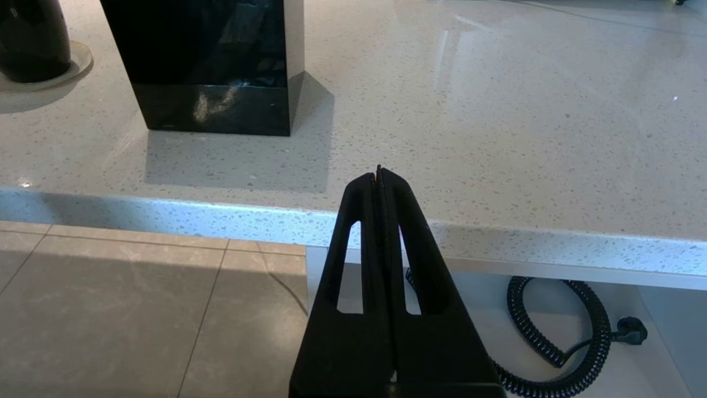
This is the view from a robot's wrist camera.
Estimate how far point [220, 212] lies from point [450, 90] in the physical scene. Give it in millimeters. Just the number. 268
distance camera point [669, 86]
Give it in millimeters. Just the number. 457
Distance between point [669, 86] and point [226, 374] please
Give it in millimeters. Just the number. 1143
